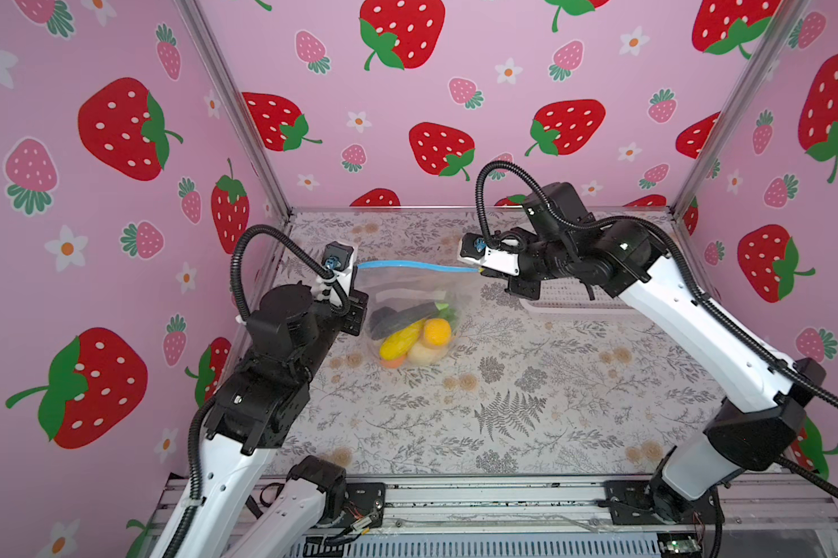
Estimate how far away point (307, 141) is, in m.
1.09
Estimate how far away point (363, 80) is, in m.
0.96
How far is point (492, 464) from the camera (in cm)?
80.7
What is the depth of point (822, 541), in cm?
72.3
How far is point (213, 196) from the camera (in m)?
0.93
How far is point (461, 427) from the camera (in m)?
0.85
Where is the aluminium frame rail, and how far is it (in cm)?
(426, 522), 74.3 cm
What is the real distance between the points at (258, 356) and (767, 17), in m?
1.13
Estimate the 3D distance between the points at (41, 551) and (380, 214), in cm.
91.3
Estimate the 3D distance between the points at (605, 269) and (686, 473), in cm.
37.9
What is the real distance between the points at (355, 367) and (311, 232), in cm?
45.0
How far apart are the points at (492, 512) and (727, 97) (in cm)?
106.1
